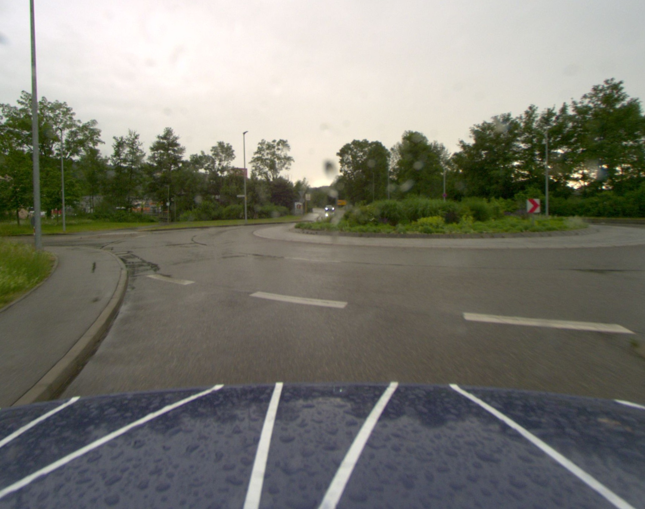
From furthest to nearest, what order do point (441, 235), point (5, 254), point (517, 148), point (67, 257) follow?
point (517, 148), point (441, 235), point (67, 257), point (5, 254)

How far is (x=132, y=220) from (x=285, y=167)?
39.8 m

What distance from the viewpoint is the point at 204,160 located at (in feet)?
189

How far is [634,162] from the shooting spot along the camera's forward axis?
38610 millimetres

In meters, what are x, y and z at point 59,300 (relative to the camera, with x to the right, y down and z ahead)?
(-4.37, 0.77, 5.22)

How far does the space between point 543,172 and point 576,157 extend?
2.52 m

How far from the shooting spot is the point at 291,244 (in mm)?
12924

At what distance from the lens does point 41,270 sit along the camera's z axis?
21.0ft

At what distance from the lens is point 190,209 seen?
1988 inches

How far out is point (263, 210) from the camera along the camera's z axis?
51.3 meters

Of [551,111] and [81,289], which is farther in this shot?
[551,111]

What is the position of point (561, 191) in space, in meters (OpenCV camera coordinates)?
(23.41, -6.55, 36.88)

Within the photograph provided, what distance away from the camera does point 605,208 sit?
1136 inches

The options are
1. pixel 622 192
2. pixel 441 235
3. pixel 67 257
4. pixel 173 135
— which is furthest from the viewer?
pixel 173 135

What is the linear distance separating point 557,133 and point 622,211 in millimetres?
9795

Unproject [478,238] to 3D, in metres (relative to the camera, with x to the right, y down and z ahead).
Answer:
(5.23, -0.63, 12.54)

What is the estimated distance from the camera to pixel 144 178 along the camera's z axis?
44.0 metres

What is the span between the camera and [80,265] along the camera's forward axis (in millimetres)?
8231

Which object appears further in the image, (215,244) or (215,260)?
(215,244)

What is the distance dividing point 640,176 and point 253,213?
40285mm

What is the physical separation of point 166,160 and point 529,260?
53.4m

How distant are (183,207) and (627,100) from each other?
53565mm

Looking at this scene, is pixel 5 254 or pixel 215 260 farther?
pixel 215 260
